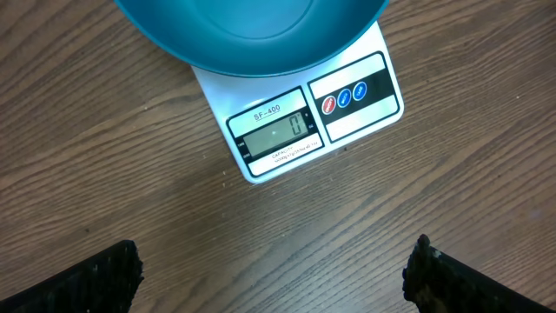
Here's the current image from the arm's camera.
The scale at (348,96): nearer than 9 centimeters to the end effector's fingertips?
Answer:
No
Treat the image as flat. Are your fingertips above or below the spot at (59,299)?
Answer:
Above
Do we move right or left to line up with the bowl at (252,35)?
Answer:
Left
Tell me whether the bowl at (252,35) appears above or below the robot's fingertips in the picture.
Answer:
Above
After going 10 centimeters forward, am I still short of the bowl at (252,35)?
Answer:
Yes
